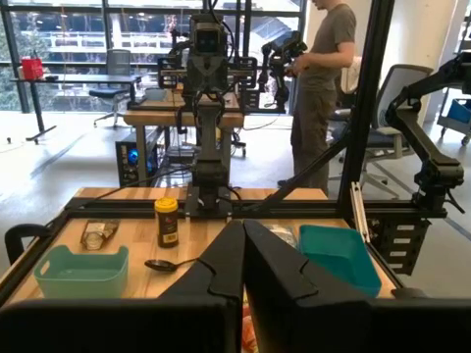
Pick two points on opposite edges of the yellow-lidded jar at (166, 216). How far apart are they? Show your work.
Real size: about 11.4 cm
Endpoints: (166, 197), (166, 247)
Size in the image = 247 - 197 = 50 px
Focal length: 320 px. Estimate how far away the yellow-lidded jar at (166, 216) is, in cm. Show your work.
Depth = focal length * real size / size in the image = 320 * 11.4 / 50 = 73.0 cm
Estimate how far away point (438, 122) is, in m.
4.553
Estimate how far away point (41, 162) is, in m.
3.455
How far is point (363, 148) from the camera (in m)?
0.765
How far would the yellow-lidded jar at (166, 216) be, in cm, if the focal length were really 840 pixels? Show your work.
Depth = focal length * real size / size in the image = 840 * 11.4 / 50 = 191.5 cm
